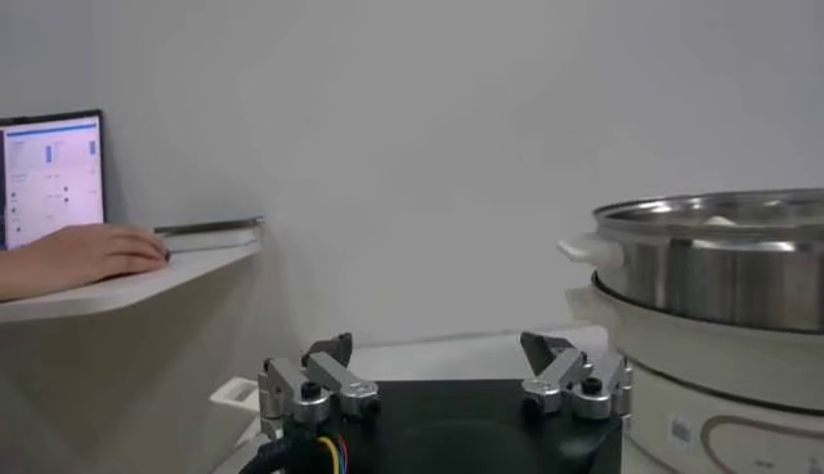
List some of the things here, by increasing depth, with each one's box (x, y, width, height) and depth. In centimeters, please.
white electric steamer pot: [559, 189, 265, 285]; 30.3 cm
book: [154, 218, 106, 36]; 65.5 cm
laptop: [0, 111, 106, 138]; 68.9 cm

